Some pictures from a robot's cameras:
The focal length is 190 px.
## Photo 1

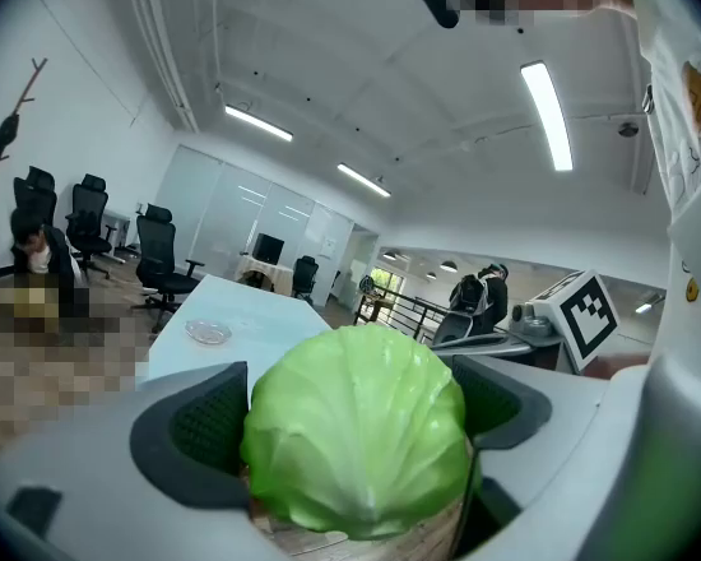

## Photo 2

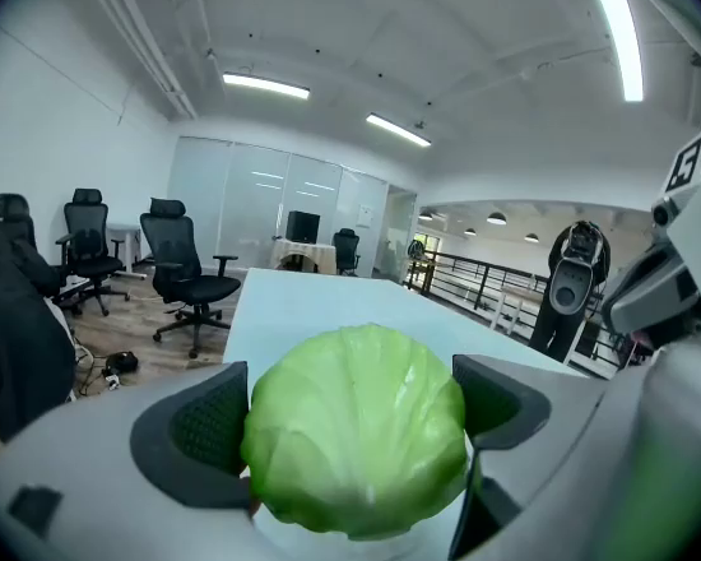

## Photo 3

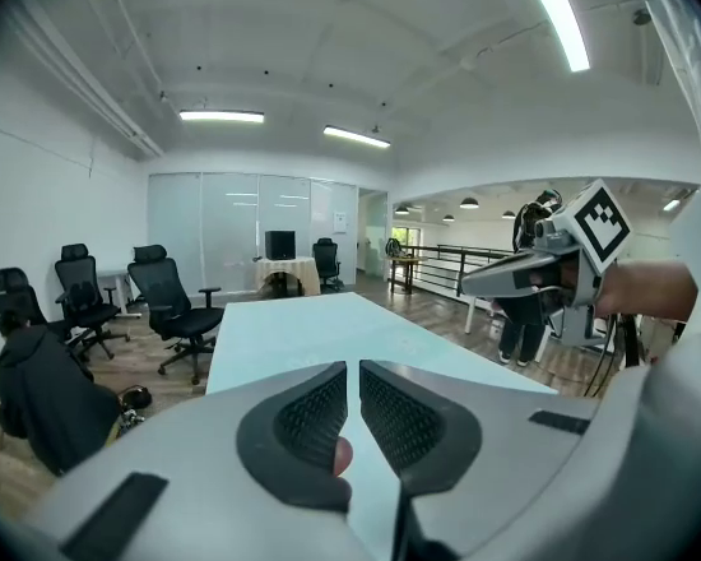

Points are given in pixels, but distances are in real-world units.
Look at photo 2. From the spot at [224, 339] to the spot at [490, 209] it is 556 cm.
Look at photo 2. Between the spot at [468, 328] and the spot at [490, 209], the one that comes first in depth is the spot at [468, 328].
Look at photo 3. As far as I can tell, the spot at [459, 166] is 295 cm from the camera.
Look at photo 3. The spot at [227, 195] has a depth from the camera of 308 cm.
